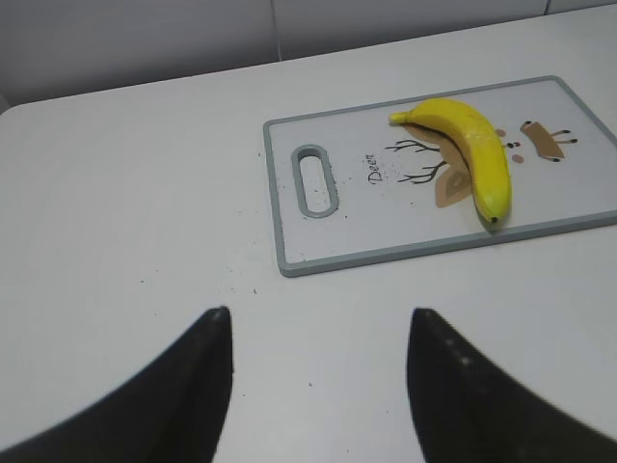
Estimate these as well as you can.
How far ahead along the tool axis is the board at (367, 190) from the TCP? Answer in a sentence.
Projected onto the approach axis, the distance from the fingertips to the board at (367, 190) comes to 0.361 m.
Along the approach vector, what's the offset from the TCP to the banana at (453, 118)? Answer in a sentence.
The approach depth from the fingertips to the banana at (453, 118) is about 0.402 m.
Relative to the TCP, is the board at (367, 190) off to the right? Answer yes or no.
Yes
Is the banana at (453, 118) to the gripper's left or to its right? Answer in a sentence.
With respect to the fingers, the banana at (453, 118) is located on the right.
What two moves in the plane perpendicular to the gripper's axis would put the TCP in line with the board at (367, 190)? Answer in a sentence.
To center the board at (367, 190) on the tool axis, the gripper moves 0.053 m to the right and 0.071 m down.
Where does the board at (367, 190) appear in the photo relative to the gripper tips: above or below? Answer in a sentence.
The board at (367, 190) appears above the gripper tips in the photo.
